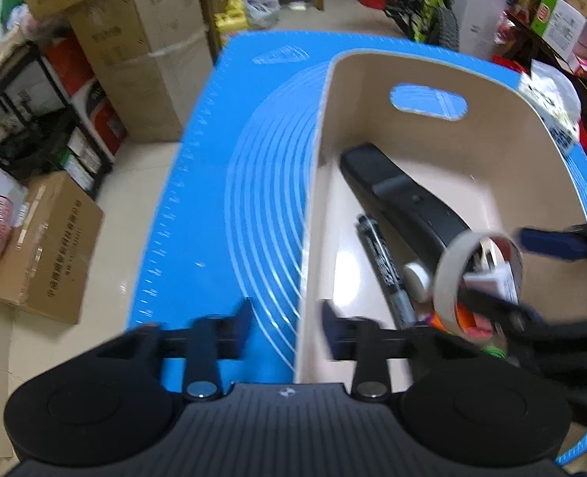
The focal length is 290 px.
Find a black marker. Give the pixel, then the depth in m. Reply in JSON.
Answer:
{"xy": [385, 269], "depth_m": 0.227}

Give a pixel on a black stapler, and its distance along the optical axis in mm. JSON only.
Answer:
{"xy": [400, 192], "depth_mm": 235}

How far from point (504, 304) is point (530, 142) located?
17.3 cm

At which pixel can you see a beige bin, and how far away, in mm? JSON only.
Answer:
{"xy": [327, 98], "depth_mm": 177}

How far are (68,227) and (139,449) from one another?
855 mm

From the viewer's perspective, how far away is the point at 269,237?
25.8cm

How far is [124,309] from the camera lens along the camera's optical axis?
2.216 feet

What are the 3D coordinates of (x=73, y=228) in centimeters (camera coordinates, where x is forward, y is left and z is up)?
(65.7, 63.2, 2.6)

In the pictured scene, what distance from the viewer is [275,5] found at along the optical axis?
1.244 metres

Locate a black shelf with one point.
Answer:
[35, 110]

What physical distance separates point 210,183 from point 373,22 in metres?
1.776

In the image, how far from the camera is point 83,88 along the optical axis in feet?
2.130

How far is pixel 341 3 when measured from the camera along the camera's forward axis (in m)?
1.545

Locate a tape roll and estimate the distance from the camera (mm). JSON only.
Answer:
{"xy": [451, 277], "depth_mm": 170}

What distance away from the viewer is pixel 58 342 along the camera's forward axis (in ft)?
2.045

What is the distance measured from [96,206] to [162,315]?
0.766 m

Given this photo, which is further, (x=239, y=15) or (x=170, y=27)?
(x=239, y=15)

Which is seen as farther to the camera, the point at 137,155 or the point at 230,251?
the point at 137,155

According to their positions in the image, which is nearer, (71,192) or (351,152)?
(351,152)

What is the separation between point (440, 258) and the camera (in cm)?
18.9

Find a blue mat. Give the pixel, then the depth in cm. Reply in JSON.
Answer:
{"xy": [210, 176], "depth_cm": 29.1}

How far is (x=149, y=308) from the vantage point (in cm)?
23.0

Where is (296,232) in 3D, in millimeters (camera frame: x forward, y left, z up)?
(259, -2, 5)
